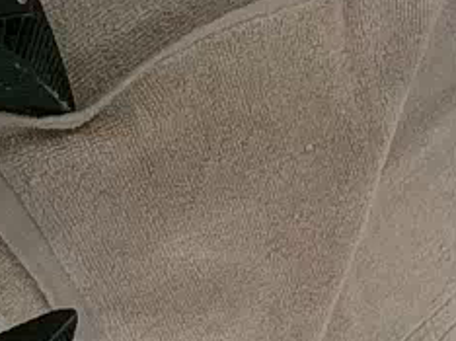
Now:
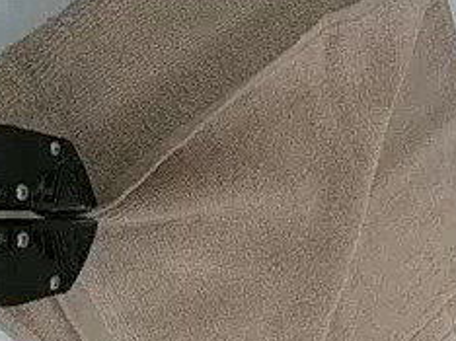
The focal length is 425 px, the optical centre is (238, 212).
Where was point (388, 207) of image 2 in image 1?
[398, 192]
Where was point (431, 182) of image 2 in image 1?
[444, 165]
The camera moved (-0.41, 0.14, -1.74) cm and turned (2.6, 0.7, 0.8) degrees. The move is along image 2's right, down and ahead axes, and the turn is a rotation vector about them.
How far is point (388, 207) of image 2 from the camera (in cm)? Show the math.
Match in image 1: (398, 192)
Lens distortion: small
With the camera's turn undone = (398, 192) rotated by (-2.6, -0.7, -0.8) degrees = (392, 209)
Disparity in x = 392 - 388 = 4 px, too small to triangulate
Estimated depth ≈ 31.4 cm
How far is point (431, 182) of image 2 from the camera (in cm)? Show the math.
Match in image 1: (444, 165)
Lens distortion: small
With the camera's turn undone = (444, 165) rotated by (-2.6, -0.7, -0.8) degrees = (436, 182)
Disparity in x = 436 - 431 = 5 px, too small to triangulate
Estimated depth ≈ 32.5 cm
